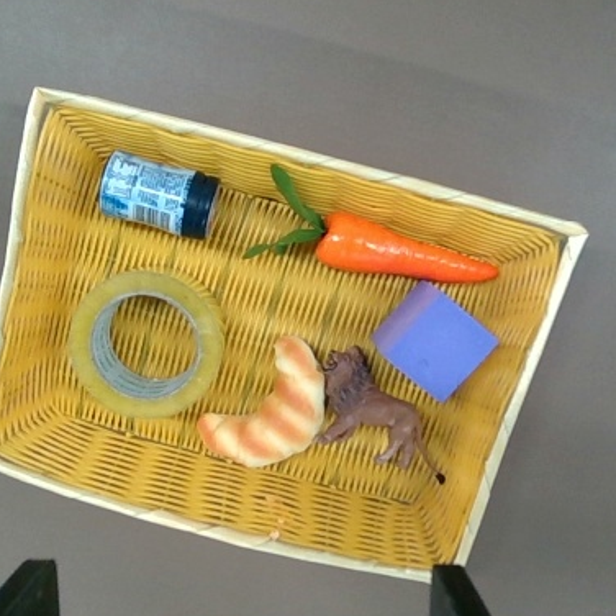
**To centre the tape in the shot, which way should the camera pan, right or left?**
left

**Explaining to a person looking back at the camera: is the tape on their right or left relative to the striped croissant-shaped toy?**
right

